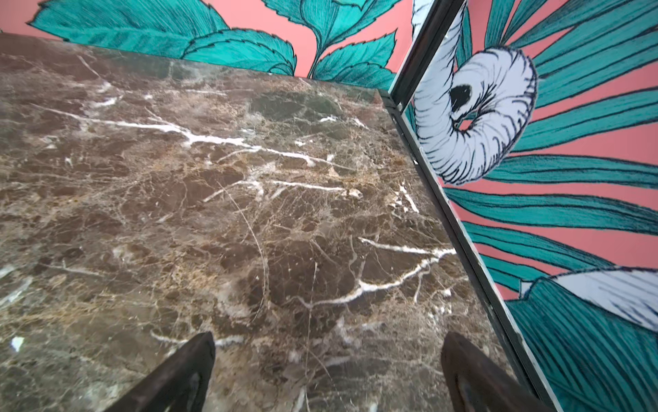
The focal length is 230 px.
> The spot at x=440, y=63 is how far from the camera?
approx. 382 mm
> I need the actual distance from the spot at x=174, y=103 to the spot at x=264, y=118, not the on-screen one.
approx. 105 mm
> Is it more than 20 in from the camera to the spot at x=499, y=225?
no
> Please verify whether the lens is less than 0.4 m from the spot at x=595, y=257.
yes
